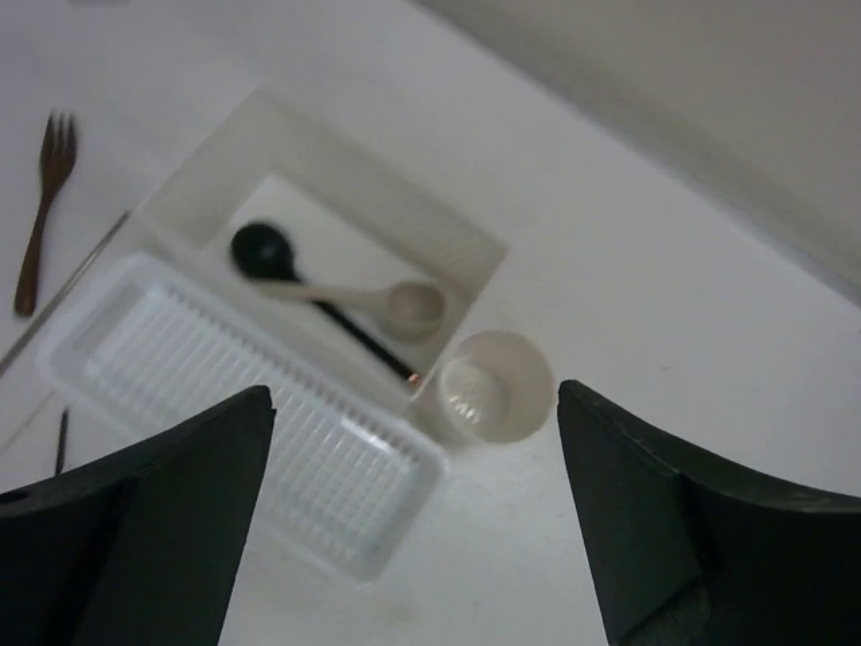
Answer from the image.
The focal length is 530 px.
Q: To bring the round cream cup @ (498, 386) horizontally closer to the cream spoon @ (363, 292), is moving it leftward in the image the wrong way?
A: no
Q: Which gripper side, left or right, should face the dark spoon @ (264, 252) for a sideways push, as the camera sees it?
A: left
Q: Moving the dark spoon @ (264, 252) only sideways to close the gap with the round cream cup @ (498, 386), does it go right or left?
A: right
